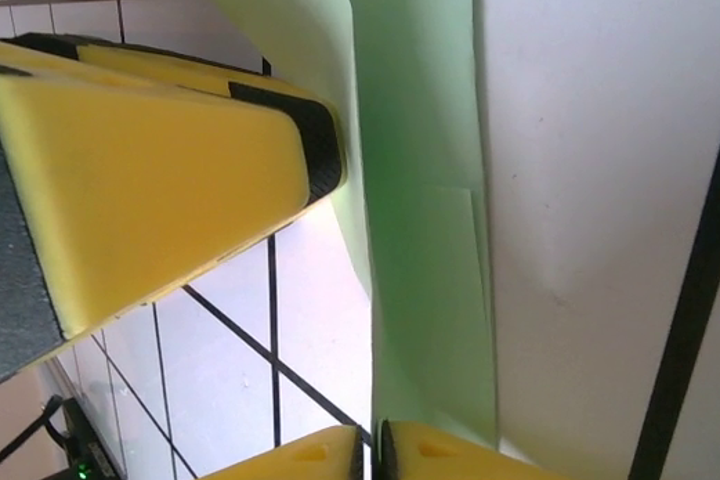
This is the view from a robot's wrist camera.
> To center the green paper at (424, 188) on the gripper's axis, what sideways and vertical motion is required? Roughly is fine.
right: 1 cm and up: 4 cm
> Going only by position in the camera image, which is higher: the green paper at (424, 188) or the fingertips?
the green paper at (424, 188)
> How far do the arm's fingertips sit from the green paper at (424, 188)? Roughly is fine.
5 cm
